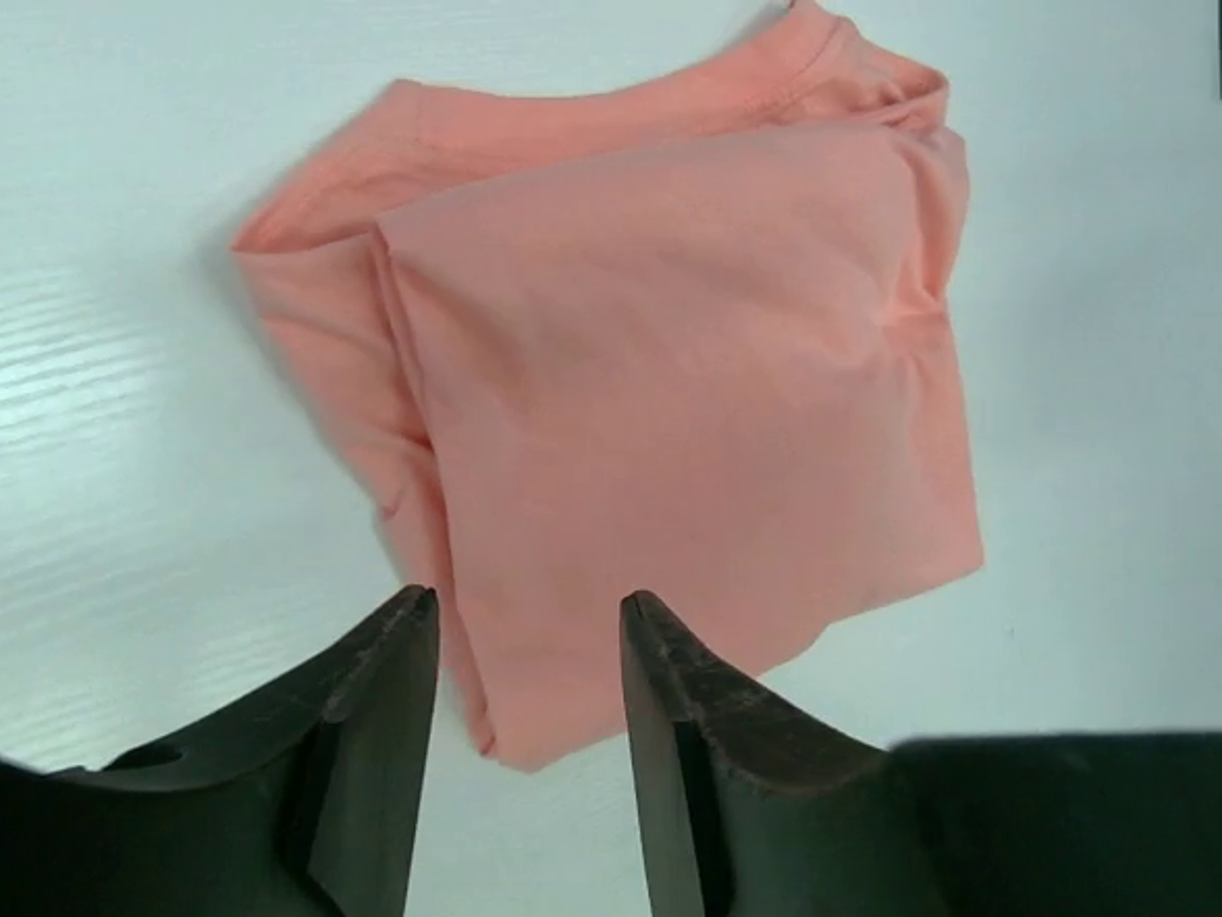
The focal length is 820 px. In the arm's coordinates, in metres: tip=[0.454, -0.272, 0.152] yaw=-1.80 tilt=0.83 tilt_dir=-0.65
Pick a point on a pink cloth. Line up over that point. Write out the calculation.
Pink cloth: pixel (620, 342)
Where the gripper would land: (386, 507)
Offset right in the picture ≈ 0.073 m
Offset up in the picture ≈ 0.053 m
Picture right, in the arm's axes = (cos(yaw), sin(yaw)) = (cos(-1.80), sin(-1.80)) = (-0.227, -0.974)
Picture up, in the arm's axes = (-sin(yaw), cos(yaw)) = (0.974, -0.227)
Move = offset right * picture right + offset up * picture up = 0.073 * (-0.227, -0.974) + 0.053 * (0.974, -0.227) = (0.035, -0.083) m
Goal = tip + move = (0.454, -0.272) + (0.035, -0.083) = (0.489, -0.355) m
Length of the move = sqrt(0.035^2 + (-0.083)^2) = 0.090 m
Lined up before the move (within 0.02 m)? 0.090 >= 0.02, so no
